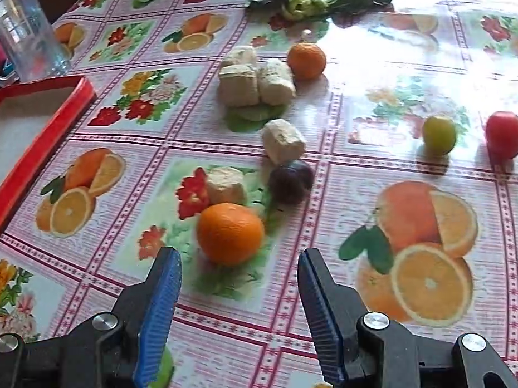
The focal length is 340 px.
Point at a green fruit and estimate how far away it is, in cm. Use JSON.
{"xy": [438, 134], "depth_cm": 19.5}
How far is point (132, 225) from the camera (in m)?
0.22
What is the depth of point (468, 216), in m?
0.17
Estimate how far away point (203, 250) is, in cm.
19.7
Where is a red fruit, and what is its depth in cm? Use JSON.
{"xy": [505, 134], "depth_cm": 17.3}
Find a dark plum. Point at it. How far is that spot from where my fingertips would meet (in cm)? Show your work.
Where the fingertips would meet: at (238, 263), depth ~ 12.9 cm
Dark plum: at (291, 179), depth ~ 19.3 cm
Forward = object depth - fingertip depth = 19.3 - 12.9 = 6.4 cm
Right of the fingertips ~ 3.0 cm
Down from the fingertips ~ -3.0 cm
Distance = sqrt(forward**2 + right**2 + down**2) = sqrt(6.4**2 + 3.0**2 + (-3.0)**2) = 7.7 cm
